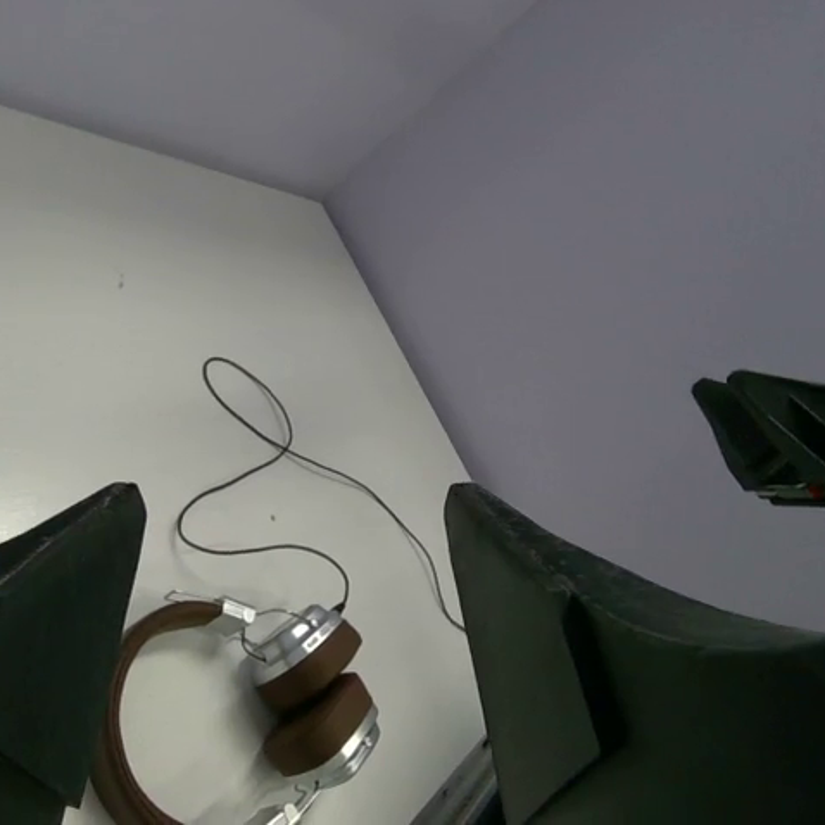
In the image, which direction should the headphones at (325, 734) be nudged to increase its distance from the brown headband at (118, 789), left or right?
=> Right.
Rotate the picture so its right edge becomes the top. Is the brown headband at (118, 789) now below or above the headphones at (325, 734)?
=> Below.
